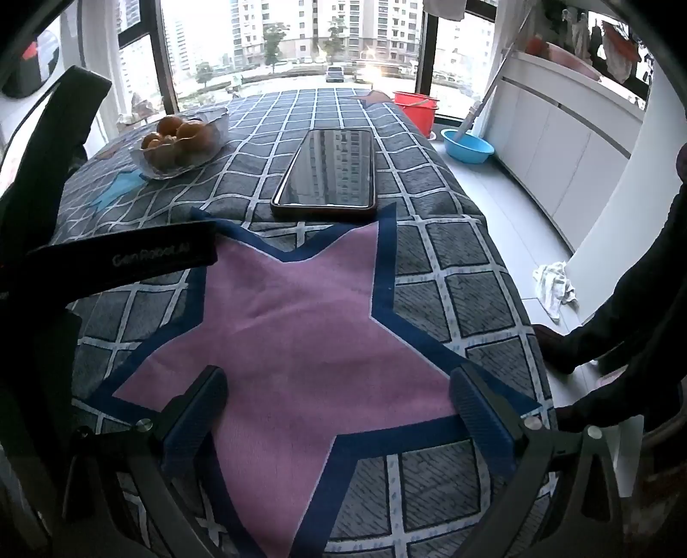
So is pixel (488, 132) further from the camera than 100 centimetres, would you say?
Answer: yes
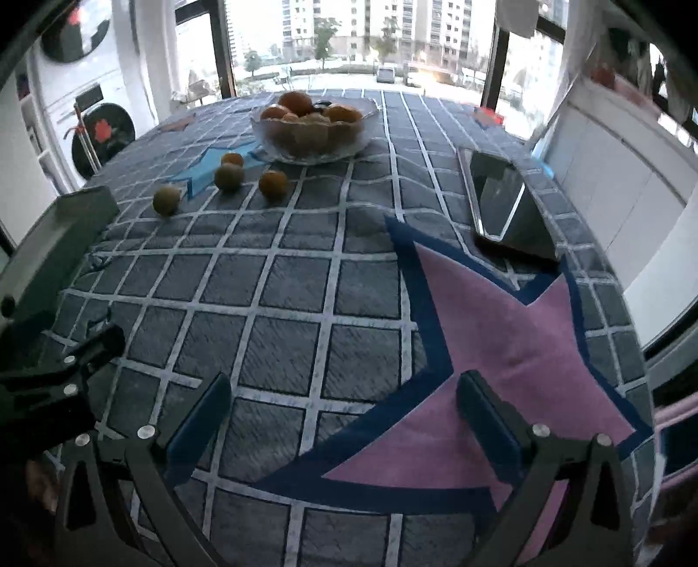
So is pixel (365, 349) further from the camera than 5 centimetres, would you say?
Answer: yes
